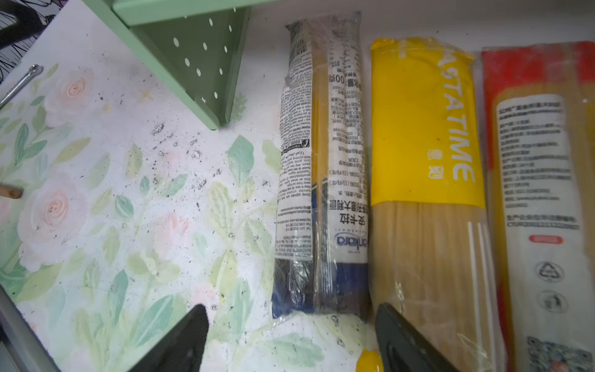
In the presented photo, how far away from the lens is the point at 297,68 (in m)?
0.195

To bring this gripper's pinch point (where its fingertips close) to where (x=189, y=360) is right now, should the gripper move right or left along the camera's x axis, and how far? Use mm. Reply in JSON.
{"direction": "left", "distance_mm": 37}

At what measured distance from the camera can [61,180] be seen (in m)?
0.271

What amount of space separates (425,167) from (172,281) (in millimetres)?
240

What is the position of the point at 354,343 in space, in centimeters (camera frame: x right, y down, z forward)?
(4.9, 10.5, 16.1)

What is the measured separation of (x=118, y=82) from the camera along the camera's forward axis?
11.69 inches

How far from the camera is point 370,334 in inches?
5.76

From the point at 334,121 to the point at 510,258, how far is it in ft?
0.485

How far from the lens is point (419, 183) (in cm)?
14.7

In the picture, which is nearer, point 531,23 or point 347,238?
point 347,238

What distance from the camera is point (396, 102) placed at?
0.562 ft

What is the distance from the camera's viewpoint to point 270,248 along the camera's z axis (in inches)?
7.57

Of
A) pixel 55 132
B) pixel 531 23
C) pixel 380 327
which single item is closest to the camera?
pixel 380 327

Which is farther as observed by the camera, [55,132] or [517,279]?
[55,132]

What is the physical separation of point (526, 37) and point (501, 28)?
0.072 feet

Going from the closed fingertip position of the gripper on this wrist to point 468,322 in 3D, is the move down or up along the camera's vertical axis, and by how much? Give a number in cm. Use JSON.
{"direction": "down", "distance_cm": 1.8}

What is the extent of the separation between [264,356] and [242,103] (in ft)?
0.777

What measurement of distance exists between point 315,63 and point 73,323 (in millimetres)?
345

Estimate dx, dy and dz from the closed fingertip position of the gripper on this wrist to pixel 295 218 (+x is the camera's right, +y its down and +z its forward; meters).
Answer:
(0.004, -0.035, 0.066)

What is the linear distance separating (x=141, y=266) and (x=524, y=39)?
420 millimetres

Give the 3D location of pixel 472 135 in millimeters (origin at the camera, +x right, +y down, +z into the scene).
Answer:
(134, -43, 154)

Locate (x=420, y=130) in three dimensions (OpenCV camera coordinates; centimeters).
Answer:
(9.8, -4.7, 15.8)

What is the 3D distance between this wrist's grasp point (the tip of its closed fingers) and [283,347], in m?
0.099

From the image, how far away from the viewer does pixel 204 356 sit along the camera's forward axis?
0.593 feet

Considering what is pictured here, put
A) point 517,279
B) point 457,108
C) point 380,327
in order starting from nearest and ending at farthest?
point 380,327 → point 517,279 → point 457,108

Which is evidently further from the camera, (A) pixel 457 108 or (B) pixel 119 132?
(B) pixel 119 132

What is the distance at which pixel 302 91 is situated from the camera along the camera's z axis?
0.184 meters
